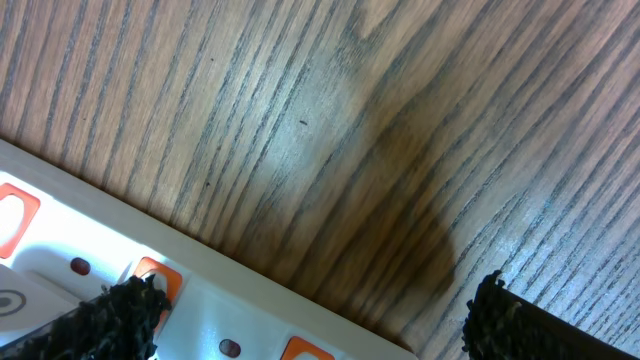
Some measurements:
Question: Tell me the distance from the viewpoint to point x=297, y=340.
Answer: Point x=297, y=340 has a depth from the camera of 10.1 cm.

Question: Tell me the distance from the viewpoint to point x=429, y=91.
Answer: Point x=429, y=91 has a depth from the camera of 10.1 cm.

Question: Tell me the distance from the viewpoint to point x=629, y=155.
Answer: Point x=629, y=155 has a depth from the camera of 9.7 cm.

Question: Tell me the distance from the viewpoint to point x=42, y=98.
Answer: Point x=42, y=98 has a depth from the camera of 12.2 cm.

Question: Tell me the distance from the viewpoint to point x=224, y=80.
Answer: Point x=224, y=80 has a depth from the camera of 11.0 cm.

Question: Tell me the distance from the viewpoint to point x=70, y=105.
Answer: Point x=70, y=105 has a depth from the camera of 12.1 cm.

